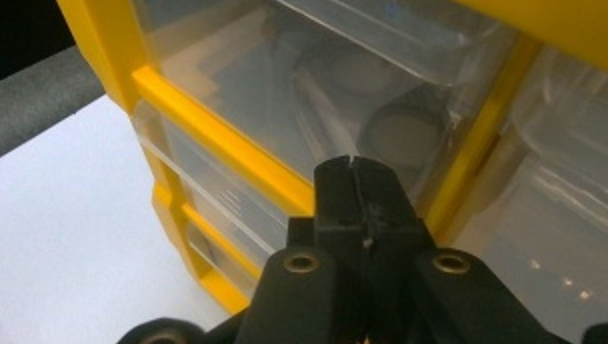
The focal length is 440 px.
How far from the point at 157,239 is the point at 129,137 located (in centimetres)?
11.8

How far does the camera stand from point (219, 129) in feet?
0.50

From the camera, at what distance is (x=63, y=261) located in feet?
1.13

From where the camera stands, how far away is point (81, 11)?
5.47 inches

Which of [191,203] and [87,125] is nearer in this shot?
[191,203]

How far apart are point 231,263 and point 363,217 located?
0.19 metres

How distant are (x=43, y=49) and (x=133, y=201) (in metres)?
1.23

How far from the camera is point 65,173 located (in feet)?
1.29

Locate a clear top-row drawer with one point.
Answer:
[305,61]

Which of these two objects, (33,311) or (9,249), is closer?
(33,311)

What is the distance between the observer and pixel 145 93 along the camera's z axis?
165 mm

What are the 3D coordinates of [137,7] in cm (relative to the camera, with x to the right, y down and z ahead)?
(-5.7, -5.7, 14.9)

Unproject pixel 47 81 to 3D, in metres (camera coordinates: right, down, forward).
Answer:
(-0.849, -0.301, 1.434)

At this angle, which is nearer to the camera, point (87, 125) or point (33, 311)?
point (33, 311)

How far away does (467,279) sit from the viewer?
0.07 m

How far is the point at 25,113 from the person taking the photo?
1359mm

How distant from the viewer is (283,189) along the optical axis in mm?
126

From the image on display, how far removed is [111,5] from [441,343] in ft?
0.46
